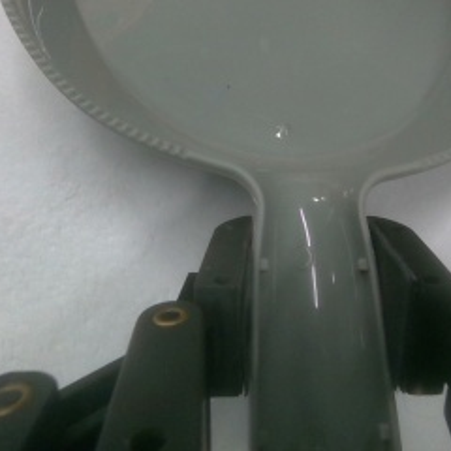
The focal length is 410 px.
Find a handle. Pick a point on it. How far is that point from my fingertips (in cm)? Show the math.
Where the fingertips would meet: pixel (305, 252), depth: about 11.4 cm
Handle: pixel (318, 382), depth: about 7.3 cm
Ahead = object depth - fingertip depth = 7.3 - 11.4 = -4.1 cm
Right of the fingertips: about -0.1 cm
Down from the fingertips: about 2.1 cm
Straight-line distance = sqrt(ahead^2 + right^2 + down^2) = sqrt((-4.1)^2 + (-0.1)^2 + 2.1^2) = 4.6 cm
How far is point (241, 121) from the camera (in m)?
0.134
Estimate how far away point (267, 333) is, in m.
0.078
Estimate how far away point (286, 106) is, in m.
0.139
